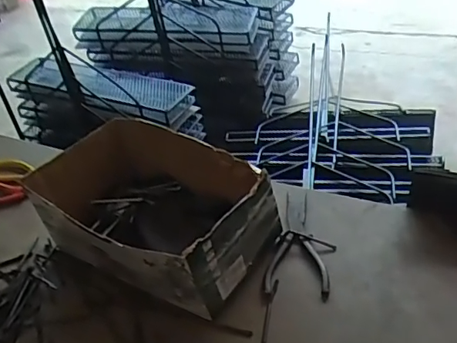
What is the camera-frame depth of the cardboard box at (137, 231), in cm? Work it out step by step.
Edge pixels: (32, 171), (244, 278)
Physical size across the view: about 30.5 cm
Size in pixels = sqrt((244 - 32)^2 + (278 - 171)^2) = 237 px
Focal length: about 510 px
Depth = focal length * physical size / size in pixels = 510 * 30.5 / 237 = 65.6 cm
